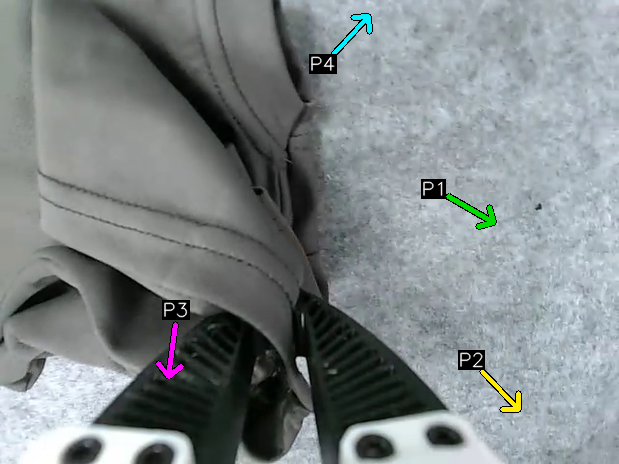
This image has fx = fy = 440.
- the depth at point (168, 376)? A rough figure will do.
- 0.10 m
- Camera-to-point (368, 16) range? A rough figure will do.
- 0.17 m
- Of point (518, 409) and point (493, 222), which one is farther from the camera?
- Point (518, 409)
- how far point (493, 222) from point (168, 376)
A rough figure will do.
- 0.16 m
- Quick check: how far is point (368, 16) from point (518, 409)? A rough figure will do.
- 0.21 m
